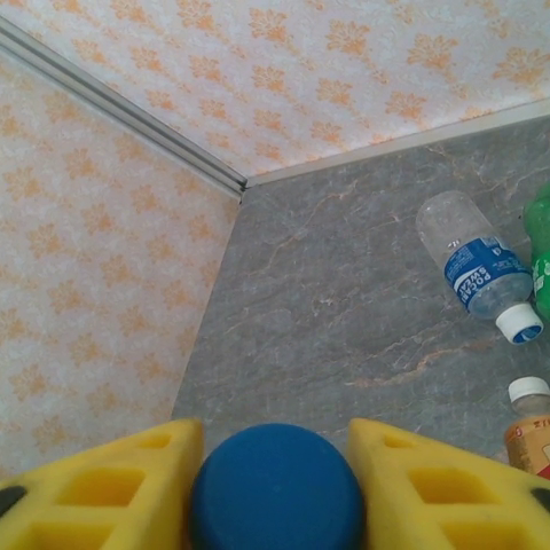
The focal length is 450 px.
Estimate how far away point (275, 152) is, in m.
0.792
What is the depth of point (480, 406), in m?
0.405
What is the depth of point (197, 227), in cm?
88.8
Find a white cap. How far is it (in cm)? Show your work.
Pixel: (520, 325)
Endpoints: (504, 335), (535, 313)
Span in pixels = √((535 − 504)² + (335 − 313)²) = 38 px
Actual span ≈ 3.0 cm
Depth = focal length × actual span / span in pixels = 450 × 3.0 / 38 = 35.5 cm
